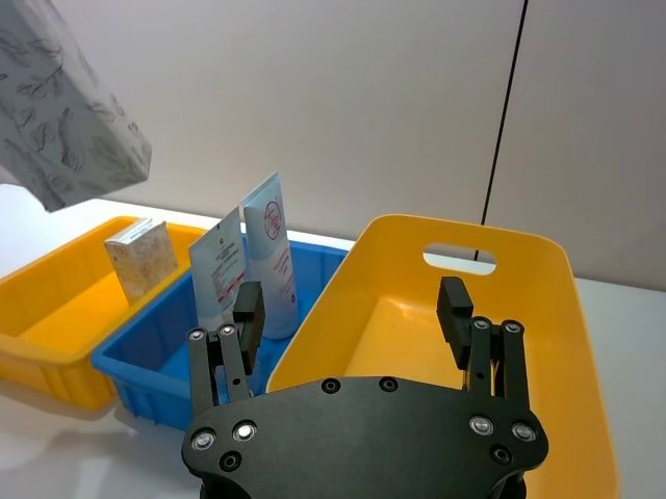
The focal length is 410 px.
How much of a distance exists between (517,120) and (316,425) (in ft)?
1.642

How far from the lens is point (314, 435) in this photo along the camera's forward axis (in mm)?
109

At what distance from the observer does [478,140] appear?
1.744ft

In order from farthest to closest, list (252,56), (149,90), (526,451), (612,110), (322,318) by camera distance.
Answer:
(149,90) → (252,56) → (612,110) → (322,318) → (526,451)

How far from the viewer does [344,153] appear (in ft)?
1.957

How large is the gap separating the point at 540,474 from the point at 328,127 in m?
0.471

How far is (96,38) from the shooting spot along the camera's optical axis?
61.4cm

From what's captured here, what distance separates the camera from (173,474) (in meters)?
0.332

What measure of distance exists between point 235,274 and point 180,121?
416 mm

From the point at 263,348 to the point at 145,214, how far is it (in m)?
0.425

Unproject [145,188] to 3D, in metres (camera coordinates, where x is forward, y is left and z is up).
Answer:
(0.746, 0.348, 0.109)

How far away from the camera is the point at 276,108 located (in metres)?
0.591

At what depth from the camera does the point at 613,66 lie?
17.47 inches

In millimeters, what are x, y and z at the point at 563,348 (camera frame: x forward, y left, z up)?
(330, -186, -82)

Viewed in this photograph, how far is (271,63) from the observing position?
55.7 cm

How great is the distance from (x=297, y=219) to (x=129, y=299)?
0.959 feet

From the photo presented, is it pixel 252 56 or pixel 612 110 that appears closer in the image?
pixel 612 110

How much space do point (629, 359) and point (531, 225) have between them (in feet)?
0.671

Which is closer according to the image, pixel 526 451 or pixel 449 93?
pixel 526 451

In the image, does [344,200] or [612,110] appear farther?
[344,200]

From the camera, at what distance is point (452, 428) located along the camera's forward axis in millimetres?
108

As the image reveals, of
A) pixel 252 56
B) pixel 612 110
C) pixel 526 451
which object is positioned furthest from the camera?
pixel 252 56

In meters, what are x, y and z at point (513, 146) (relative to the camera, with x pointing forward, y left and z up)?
(0.521, -0.229, 0.131)
